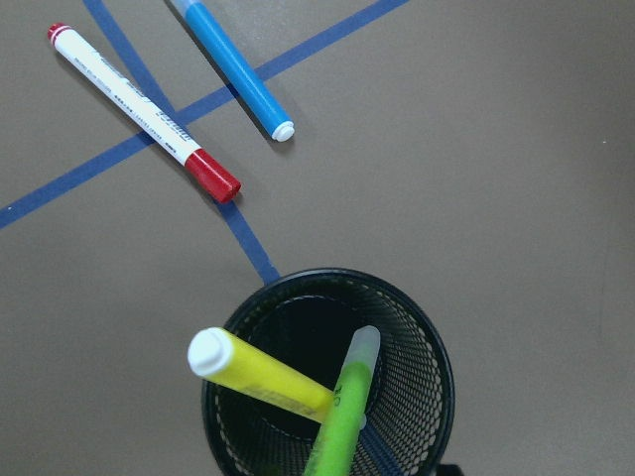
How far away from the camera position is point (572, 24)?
30.7 centimetres

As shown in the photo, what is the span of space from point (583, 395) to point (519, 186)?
5.05 inches

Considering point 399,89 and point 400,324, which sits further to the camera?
point 399,89

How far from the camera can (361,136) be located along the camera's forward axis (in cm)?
28.2

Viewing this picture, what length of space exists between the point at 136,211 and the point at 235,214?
56mm

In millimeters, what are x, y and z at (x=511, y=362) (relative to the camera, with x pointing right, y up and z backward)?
(112, -73, -266)

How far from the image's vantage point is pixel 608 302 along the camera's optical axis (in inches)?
10.88

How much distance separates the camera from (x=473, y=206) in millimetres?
280

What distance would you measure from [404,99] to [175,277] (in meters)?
0.176

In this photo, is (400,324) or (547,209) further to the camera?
(547,209)

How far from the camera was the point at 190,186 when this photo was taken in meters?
0.268

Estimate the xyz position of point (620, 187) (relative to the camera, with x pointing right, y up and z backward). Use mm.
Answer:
(192, 31, -290)

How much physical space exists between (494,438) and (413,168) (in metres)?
0.163

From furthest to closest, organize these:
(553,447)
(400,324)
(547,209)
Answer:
(547,209), (553,447), (400,324)

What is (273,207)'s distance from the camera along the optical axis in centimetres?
27.0

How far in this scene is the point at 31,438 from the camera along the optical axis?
23.9cm

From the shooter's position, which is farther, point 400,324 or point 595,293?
point 595,293

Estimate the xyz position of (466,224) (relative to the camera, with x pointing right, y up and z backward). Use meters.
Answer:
(0.090, 0.007, -0.278)

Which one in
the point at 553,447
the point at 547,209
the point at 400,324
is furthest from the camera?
the point at 547,209

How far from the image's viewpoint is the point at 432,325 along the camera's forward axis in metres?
0.171

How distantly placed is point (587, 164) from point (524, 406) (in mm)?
156

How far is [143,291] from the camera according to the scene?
256 millimetres

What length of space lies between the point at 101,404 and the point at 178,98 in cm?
17.9
